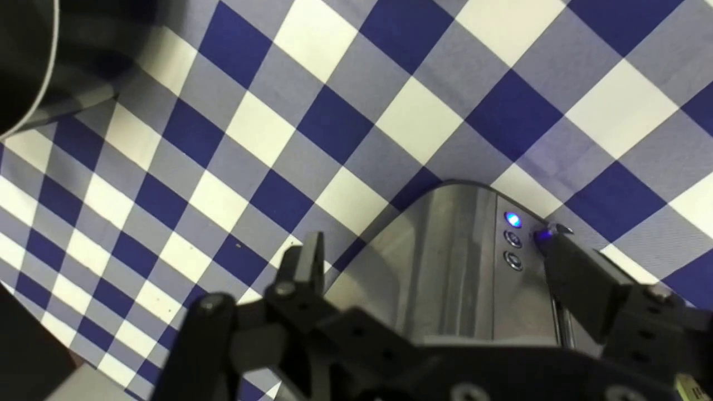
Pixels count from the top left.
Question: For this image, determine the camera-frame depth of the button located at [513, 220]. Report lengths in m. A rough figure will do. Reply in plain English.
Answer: The button located at [513, 220] lies at roughly 0.25 metres from the camera.

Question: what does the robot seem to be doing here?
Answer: operating a kitchen appliance, maybe pushing its lever

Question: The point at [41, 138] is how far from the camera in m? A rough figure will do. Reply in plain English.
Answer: The range from the camera to the point at [41, 138] is 0.37 metres.

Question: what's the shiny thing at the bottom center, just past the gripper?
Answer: a silver metal toaster, it looks like

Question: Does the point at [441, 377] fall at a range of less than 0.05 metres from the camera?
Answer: no

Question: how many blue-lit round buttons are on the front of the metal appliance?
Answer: There is one round button lit blue.

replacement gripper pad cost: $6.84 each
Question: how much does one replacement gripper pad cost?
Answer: $6.84

